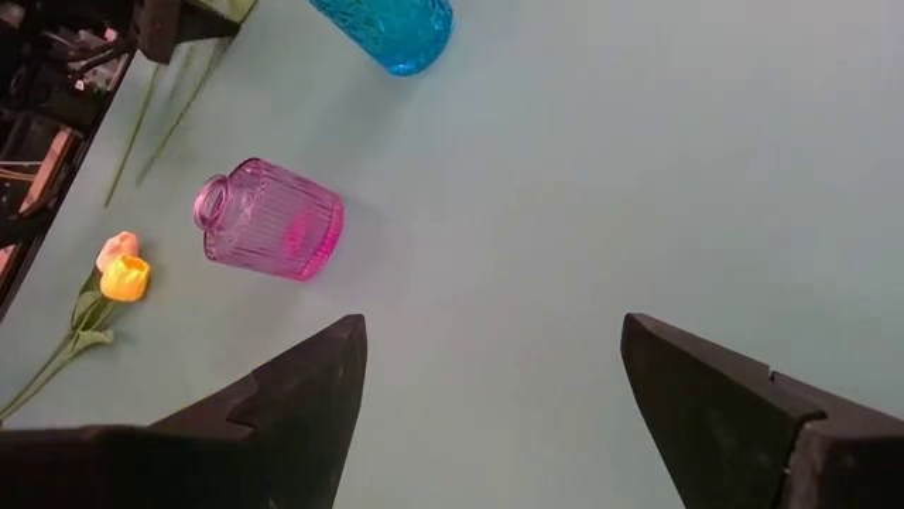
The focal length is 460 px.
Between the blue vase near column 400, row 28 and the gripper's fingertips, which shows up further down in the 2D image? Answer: the gripper's fingertips
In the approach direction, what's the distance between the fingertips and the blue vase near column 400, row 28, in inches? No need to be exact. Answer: 9
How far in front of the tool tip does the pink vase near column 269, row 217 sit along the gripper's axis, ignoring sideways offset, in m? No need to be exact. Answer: 0.17
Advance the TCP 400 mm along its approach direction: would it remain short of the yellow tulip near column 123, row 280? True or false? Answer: false
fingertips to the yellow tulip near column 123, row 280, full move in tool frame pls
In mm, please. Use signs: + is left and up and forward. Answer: [313, -107, 275]
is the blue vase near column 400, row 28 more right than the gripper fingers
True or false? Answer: false
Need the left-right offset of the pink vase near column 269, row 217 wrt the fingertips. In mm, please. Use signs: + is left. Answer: 126
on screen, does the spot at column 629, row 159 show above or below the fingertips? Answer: above
